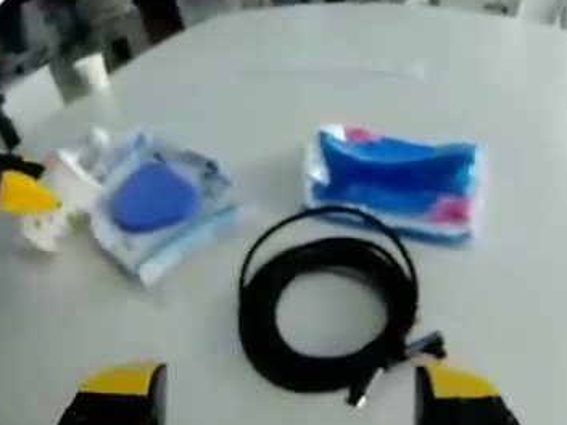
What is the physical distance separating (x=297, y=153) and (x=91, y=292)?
0.23 metres

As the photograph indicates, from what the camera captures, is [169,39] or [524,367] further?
[169,39]

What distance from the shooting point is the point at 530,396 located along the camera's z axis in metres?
0.13

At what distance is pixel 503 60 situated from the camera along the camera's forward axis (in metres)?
0.45

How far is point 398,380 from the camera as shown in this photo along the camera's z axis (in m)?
0.16

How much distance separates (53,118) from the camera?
633 mm

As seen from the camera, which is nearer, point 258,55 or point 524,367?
point 524,367

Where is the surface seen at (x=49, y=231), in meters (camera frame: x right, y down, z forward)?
(-0.215, 0.016, 0.259)

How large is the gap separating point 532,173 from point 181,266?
0.32m

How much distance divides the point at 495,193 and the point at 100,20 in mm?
5157

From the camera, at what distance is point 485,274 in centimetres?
19.4

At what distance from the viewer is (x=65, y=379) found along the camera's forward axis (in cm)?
18.5

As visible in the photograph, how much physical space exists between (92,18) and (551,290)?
529.9 cm

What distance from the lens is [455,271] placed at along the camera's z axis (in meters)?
0.20

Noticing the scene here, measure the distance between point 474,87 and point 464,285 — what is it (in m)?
0.32

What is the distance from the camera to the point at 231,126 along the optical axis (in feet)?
1.29

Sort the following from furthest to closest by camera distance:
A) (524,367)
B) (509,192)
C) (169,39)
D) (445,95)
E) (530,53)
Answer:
1. (169,39)
2. (530,53)
3. (445,95)
4. (509,192)
5. (524,367)

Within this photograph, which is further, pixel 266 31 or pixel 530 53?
pixel 266 31

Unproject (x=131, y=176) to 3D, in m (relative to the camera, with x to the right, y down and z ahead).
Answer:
(-0.160, -0.039, 0.334)

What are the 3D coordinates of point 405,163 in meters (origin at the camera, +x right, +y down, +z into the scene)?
(0.092, -0.037, 0.245)

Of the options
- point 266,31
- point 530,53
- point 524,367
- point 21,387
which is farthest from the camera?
point 266,31

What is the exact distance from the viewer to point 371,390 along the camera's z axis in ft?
0.52

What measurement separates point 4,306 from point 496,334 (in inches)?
16.20
